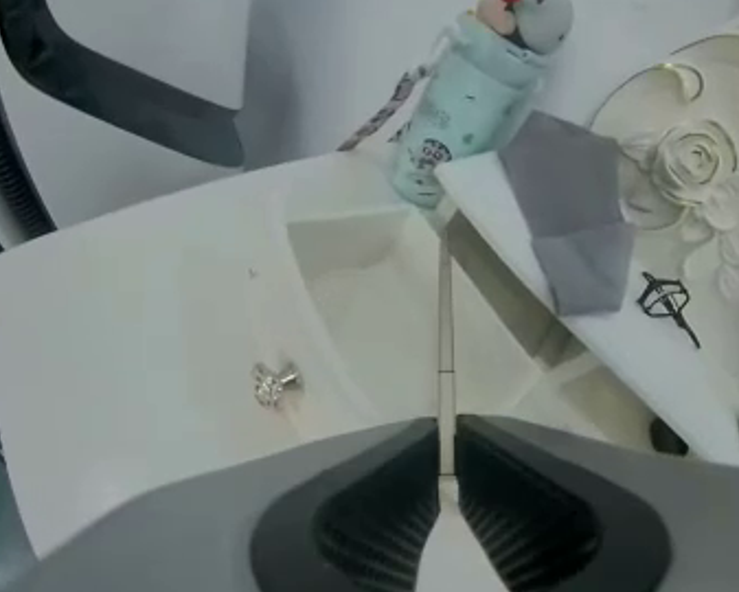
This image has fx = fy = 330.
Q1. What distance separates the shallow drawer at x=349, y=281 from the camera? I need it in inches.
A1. The shallow drawer at x=349, y=281 sits about 9.4 in away.

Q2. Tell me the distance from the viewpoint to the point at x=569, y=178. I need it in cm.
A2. 20.2 cm from the camera.

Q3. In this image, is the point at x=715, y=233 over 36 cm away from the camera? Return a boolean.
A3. False

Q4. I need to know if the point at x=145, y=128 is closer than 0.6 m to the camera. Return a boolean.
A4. True

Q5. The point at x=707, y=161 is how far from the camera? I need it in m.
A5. Roughly 0.148 m.

